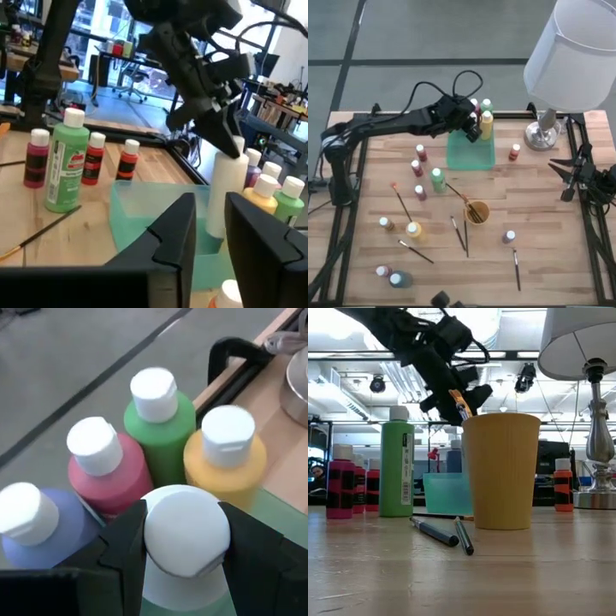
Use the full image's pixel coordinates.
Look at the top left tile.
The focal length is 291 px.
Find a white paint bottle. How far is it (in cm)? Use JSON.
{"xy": [216, 196], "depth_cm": 43.4}
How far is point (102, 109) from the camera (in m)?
3.842
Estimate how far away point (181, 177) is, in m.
0.721
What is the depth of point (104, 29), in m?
4.272
